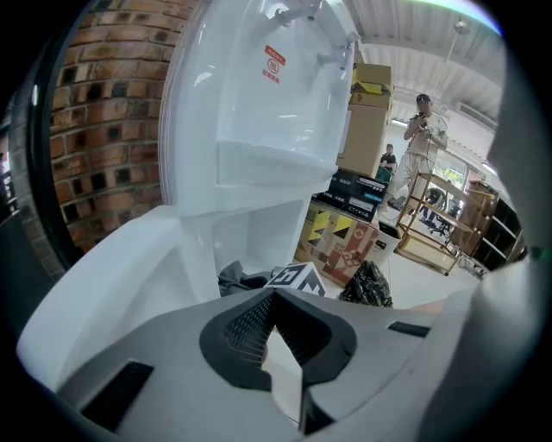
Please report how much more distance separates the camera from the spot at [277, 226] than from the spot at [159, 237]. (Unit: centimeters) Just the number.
31

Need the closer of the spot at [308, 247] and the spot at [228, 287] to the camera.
spot at [228, 287]

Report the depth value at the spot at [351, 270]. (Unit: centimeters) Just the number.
46

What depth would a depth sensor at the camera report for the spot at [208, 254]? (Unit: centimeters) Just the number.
14

